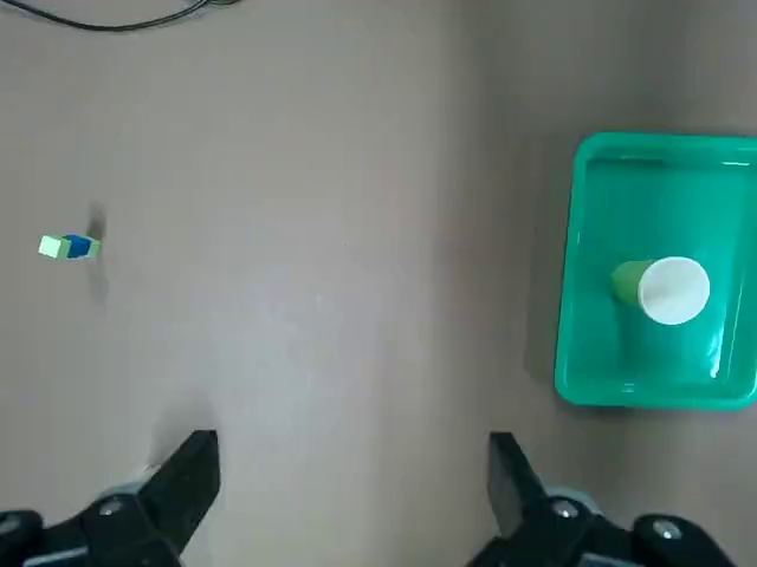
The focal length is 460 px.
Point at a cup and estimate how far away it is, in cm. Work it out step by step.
Position in the image: (668, 287)
Edges: (658, 260), (665, 324)
Size in the image = √((665 - 658)² + (324 - 260)²) = 64 px
True size ≈ 6.9 cm
Depth = focal length · true size / size in the image = 460 · 6.9 / 64 = 49.6 cm
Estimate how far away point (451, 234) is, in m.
0.575
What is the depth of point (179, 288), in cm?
58.7
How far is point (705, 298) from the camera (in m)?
0.488
